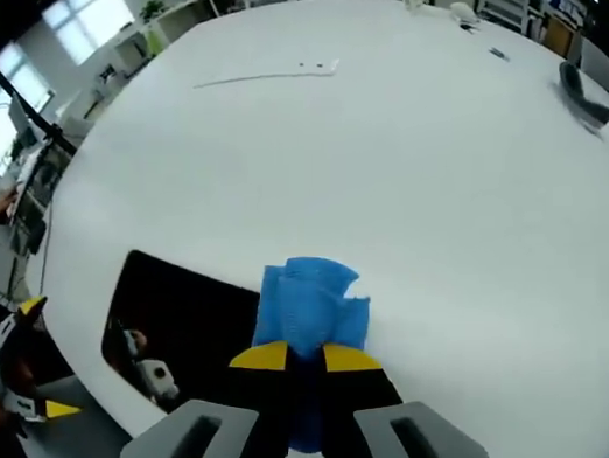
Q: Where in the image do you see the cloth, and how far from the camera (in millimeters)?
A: <309, 302>, 99 mm
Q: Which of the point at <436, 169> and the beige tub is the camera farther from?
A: no beige tub in view
